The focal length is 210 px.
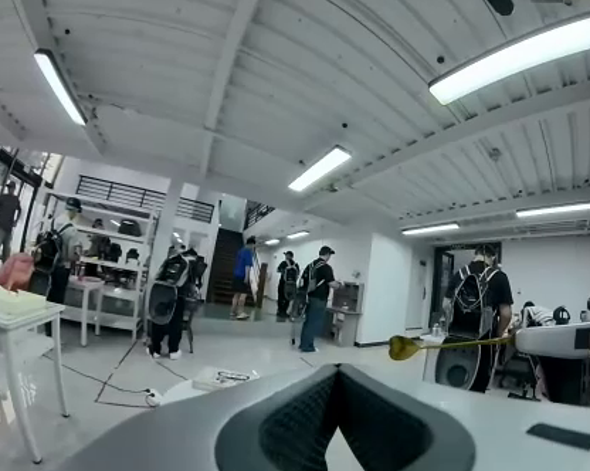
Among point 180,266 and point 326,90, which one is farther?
point 180,266

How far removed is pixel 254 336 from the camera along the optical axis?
12.865 ft

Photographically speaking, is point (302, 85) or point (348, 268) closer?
point (302, 85)

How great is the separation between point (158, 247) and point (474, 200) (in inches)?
214.54

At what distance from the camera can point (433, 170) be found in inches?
100.04

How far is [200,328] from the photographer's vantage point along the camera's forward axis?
3626 mm

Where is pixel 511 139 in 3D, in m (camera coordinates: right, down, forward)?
(2.209, -1.133, 1.500)

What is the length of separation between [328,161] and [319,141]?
22.50 inches

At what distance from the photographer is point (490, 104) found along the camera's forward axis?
129.3cm

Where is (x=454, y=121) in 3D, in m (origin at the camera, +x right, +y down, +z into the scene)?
(1.514, -1.206, 1.659)

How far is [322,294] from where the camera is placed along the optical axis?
321.4 cm

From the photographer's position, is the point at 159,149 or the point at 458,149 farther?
the point at 159,149

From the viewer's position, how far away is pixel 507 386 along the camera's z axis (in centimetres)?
156.5

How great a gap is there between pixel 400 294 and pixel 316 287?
2475mm

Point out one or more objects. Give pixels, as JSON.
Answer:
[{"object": "spoon", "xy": [451, 344]}]

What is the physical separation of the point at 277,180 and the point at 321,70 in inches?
96.33

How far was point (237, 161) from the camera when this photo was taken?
11.478 ft

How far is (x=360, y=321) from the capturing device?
3.893m
